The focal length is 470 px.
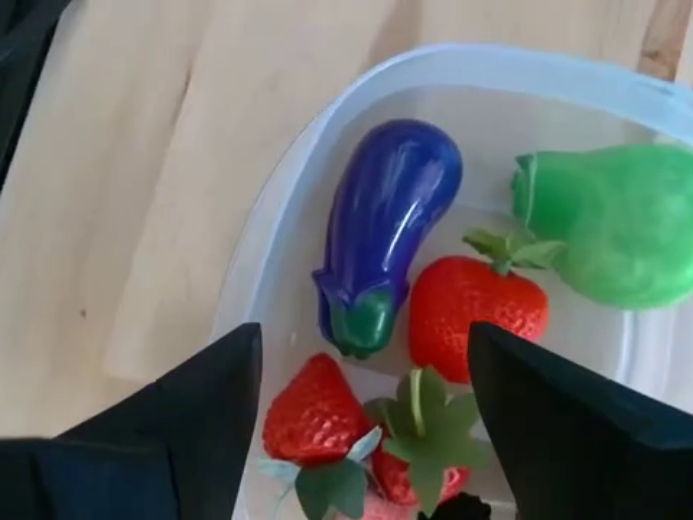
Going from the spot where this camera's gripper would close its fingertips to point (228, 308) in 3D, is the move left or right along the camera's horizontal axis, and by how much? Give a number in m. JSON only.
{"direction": "left", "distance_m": 0.045}

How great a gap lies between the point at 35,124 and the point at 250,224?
0.261ft

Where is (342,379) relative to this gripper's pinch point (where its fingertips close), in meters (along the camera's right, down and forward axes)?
(-0.007, 0.016, 0.029)

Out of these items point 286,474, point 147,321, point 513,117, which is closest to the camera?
point 286,474

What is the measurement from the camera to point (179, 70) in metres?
0.159

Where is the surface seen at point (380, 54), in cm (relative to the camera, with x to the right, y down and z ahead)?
(1.2, -7.4, 16.9)

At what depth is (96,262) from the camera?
15.2cm

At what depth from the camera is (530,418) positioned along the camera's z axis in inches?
3.16

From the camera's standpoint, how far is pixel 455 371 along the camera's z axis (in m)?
0.141

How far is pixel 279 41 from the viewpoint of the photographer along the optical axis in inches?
6.48

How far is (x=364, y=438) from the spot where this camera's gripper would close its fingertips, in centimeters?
3.5

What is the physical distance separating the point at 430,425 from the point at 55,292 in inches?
4.97

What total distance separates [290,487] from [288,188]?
0.094m

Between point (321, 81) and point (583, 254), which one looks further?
point (321, 81)

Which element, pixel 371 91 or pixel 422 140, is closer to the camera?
pixel 422 140

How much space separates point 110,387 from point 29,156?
0.268ft

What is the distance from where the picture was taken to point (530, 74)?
174 mm

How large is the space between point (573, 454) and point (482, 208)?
4.36 inches

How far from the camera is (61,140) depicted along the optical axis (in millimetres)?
153

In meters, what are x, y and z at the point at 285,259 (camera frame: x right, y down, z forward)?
(-0.021, 0.000, 0.157)

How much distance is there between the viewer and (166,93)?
158mm

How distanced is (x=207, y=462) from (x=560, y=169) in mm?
128

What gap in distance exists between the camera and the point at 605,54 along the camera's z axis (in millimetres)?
181

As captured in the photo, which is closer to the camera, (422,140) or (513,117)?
(422,140)

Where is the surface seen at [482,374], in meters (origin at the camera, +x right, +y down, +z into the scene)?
(0.028, 0.024, 0.098)

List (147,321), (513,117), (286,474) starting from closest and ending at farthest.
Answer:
(286,474) < (147,321) < (513,117)

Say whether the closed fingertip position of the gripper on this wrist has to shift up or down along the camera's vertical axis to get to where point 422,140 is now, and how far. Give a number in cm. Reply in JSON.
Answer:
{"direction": "up", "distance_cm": 5.3}
